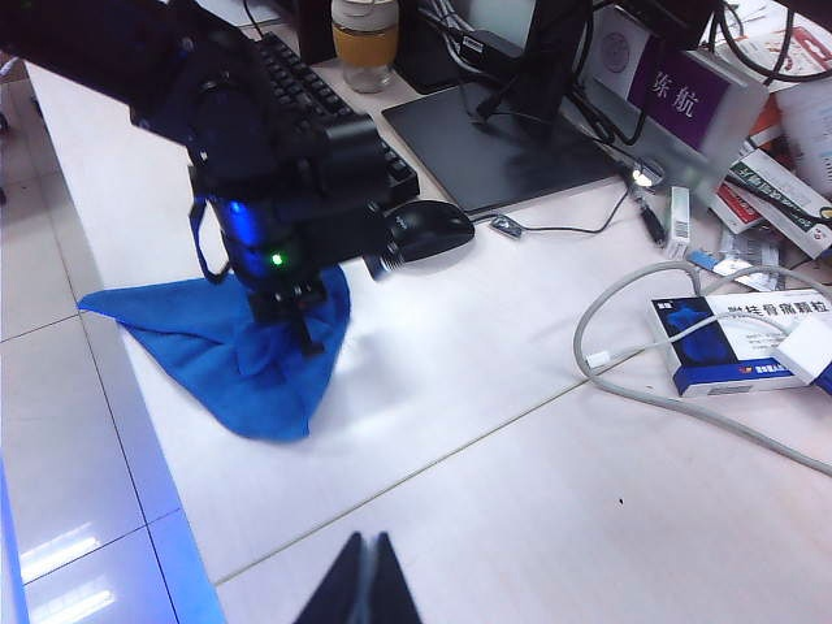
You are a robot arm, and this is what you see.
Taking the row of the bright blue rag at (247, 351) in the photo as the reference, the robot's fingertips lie below it.
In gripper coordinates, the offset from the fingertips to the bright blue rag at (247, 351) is 5.8 inches to the left, 8.3 inches down and 13.5 inches forward.
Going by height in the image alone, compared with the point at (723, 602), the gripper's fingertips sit higher.
